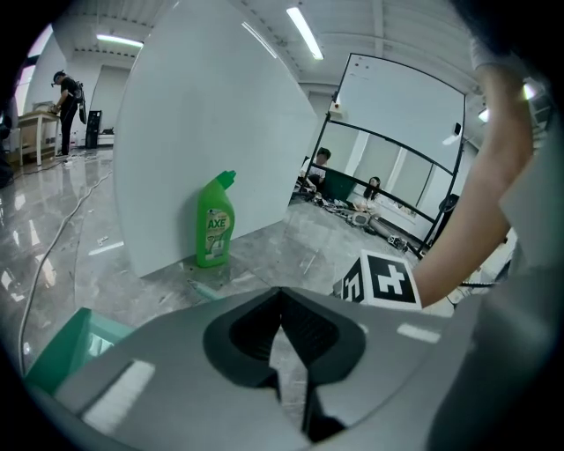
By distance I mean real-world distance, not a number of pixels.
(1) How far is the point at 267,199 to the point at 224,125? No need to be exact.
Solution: 29 centimetres
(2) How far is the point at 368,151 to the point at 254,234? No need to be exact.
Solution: 295 centimetres
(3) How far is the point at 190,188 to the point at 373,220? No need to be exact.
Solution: 137 centimetres
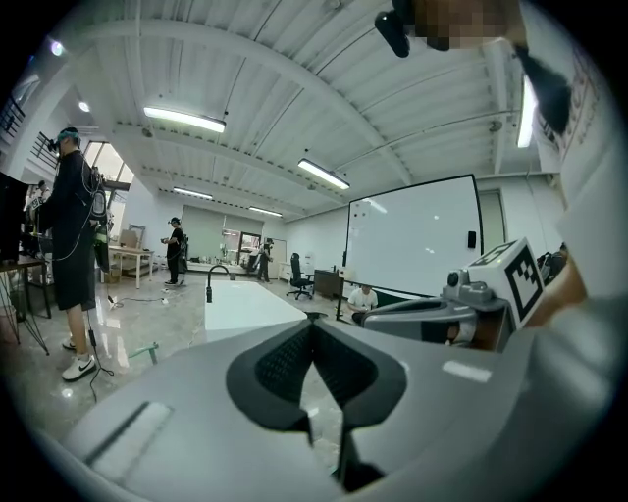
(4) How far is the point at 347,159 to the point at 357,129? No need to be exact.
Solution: 81 centimetres
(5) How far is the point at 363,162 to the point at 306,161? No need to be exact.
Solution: 100 centimetres
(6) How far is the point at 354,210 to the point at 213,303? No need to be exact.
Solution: 146 centimetres
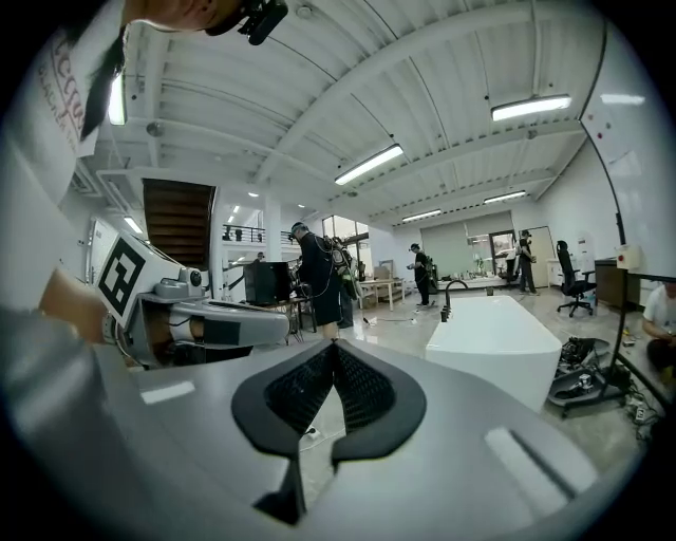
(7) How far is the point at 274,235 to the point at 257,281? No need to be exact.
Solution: 121 centimetres
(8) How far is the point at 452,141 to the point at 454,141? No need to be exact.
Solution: 3 centimetres
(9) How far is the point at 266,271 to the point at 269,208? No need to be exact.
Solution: 144 centimetres
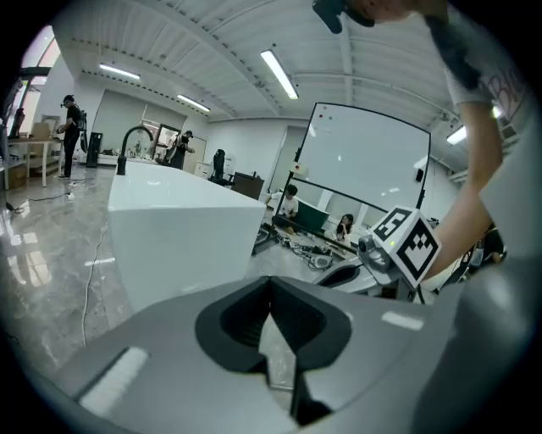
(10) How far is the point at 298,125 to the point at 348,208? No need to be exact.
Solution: 241 centimetres
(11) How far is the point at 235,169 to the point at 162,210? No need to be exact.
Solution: 393 centimetres
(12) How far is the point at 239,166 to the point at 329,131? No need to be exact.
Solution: 327 centimetres
